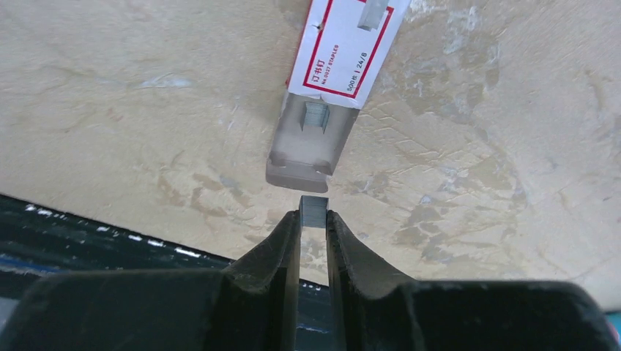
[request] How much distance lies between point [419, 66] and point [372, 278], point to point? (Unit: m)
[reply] 0.123
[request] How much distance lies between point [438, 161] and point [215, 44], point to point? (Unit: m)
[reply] 0.145
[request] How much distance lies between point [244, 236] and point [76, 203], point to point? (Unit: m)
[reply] 0.109
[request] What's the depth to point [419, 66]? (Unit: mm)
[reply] 160
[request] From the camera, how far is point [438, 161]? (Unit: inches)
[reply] 7.9
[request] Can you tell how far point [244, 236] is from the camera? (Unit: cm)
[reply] 23.3
